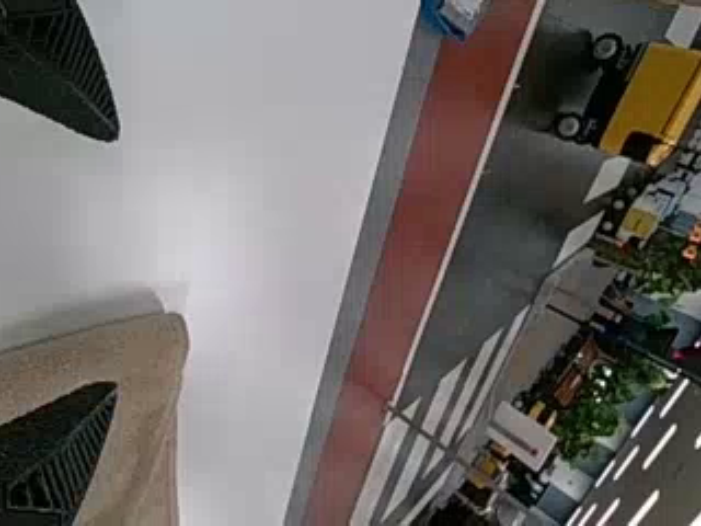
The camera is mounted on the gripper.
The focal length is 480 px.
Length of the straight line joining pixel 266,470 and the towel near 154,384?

0.30 meters

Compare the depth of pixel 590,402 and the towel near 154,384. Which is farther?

Pixel 590,402

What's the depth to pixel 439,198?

2.66 meters

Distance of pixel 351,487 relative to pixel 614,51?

3.71 meters

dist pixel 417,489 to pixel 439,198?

4.44 meters

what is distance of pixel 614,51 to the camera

3.37 meters

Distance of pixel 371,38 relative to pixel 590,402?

10.54 meters

